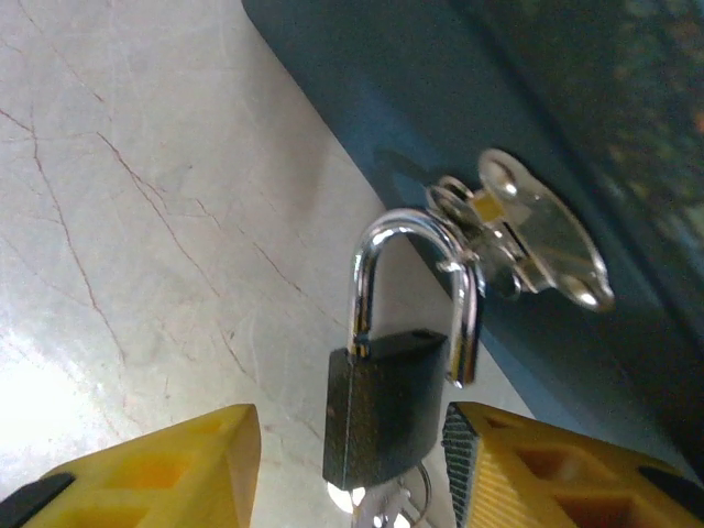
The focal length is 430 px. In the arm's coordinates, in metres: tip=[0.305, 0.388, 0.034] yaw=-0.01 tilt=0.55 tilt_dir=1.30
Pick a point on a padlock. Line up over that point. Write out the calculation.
Padlock: pixel (387, 409)
Spot straight below the gripper: (353, 428)
Gap right in the picture ≈ 0.007 m
Gap up in the picture ≈ 0.005 m
Picture right, in the arm's axes = (cos(yaw), sin(yaw)) = (cos(-0.01), sin(-0.01)) = (1.000, -0.010)
Picture up, in the arm's axes = (-sin(yaw), cos(yaw)) = (0.010, 1.000)
Move = gap right × picture right + gap up × picture up = 0.007 × (1.000, -0.010) + 0.005 × (0.010, 1.000) = (0.007, 0.005) m
New position = tip + move = (0.305, 0.388) + (0.007, 0.005) = (0.312, 0.393) m
Distance to move = √(0.007² + 0.005²) = 0.009 m
Lined up already (within 0.02 m)? 0.009 < 0.02, so yes
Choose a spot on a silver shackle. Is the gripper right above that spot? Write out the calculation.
Silver shackle: pixel (411, 228)
Spot straight below the gripper: (353, 428)
Gap right in the picture ≈ 0.008 m
Gap up in the picture ≈ 0.040 m
Picture right, in the arm's axes = (cos(yaw), sin(yaw)) = (cos(-0.01), sin(-0.01)) = (1.000, -0.010)
Picture up, in the arm's axes = (-sin(yaw), cos(yaw)) = (0.010, 1.000)
Move = gap right × picture right + gap up × picture up = 0.008 × (1.000, -0.010) + 0.040 × (0.010, 1.000) = (0.008, 0.040) m
New position = tip + move = (0.305, 0.388) + (0.008, 0.040) = (0.313, 0.428) m
Distance to move = √(0.008² + 0.040²) = 0.041 m
Lined up (within 0.02 m)? 0.041 ≥ 0.02, so no
